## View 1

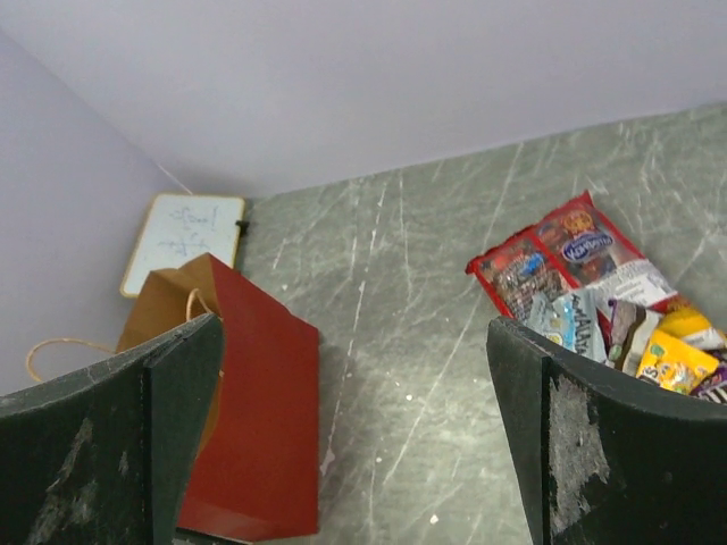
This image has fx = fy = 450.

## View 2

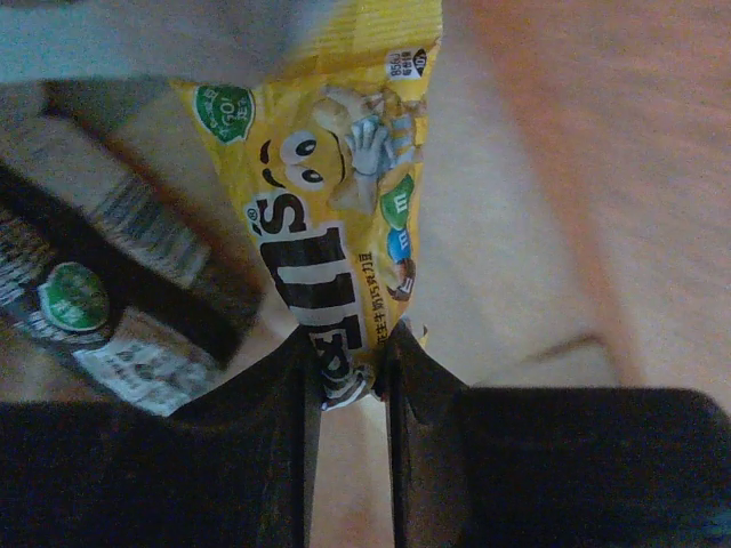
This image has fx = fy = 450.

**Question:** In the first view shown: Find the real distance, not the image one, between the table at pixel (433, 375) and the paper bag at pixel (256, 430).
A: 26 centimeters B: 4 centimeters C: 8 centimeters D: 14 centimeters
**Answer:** A: 26 centimeters

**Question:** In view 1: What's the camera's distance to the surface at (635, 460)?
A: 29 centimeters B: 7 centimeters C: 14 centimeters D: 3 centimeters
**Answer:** B: 7 centimeters

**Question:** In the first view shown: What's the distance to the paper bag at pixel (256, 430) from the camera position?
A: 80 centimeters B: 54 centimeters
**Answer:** B: 54 centimeters

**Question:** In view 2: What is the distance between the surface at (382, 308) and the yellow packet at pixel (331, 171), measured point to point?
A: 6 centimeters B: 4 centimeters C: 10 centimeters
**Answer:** B: 4 centimeters

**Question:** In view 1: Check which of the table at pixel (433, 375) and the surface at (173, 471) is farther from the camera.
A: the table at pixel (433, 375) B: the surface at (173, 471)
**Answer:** A: the table at pixel (433, 375)

